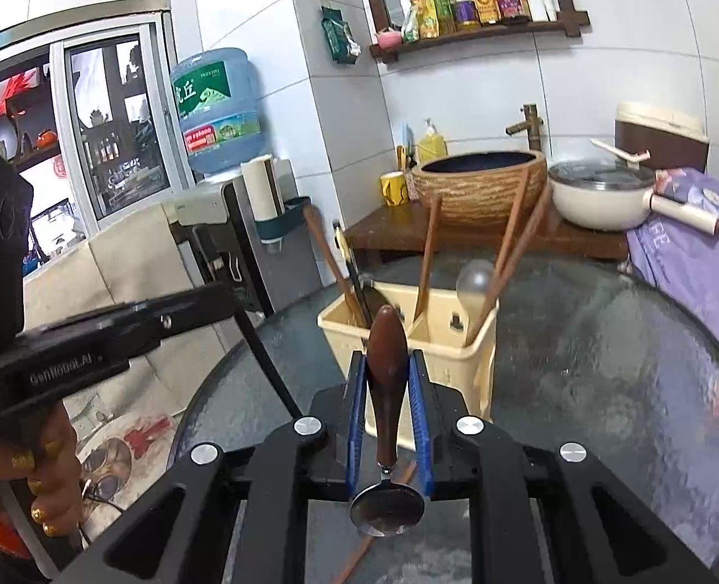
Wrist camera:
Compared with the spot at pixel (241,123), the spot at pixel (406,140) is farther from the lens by 266 mm.
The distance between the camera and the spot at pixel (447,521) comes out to 244 mm.
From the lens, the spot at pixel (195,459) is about 65 mm away.
